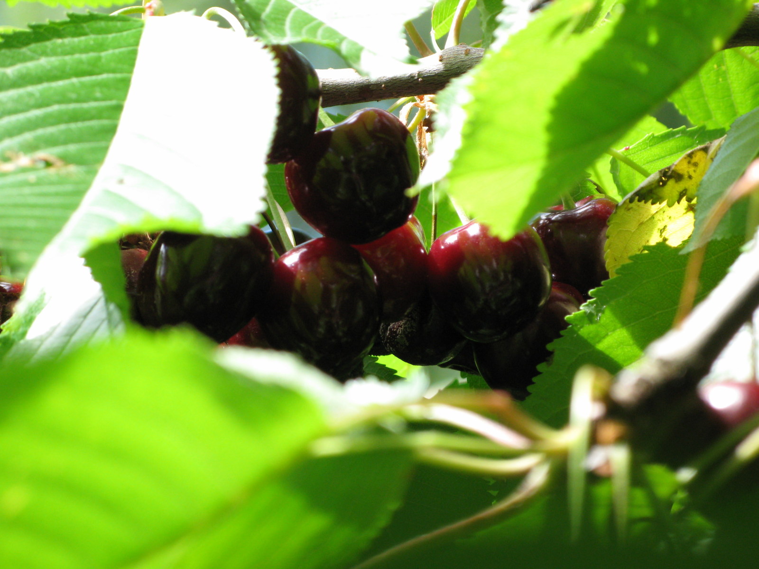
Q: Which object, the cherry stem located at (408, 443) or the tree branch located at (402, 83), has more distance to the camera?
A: The tree branch, by depth.
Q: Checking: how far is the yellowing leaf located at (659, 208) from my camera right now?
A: 21.6 centimeters, roughly.
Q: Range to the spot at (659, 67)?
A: 15.5 centimeters from the camera.
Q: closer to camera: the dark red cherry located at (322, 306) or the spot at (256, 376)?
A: The spot at (256, 376) sits closer.
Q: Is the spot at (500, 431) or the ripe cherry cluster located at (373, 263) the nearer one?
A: The spot at (500, 431) is closer to the camera.
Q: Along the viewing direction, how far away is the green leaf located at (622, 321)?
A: Roughly 19.4 centimeters from the viewpoint.
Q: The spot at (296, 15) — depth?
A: I'd estimate 19.3 centimeters.
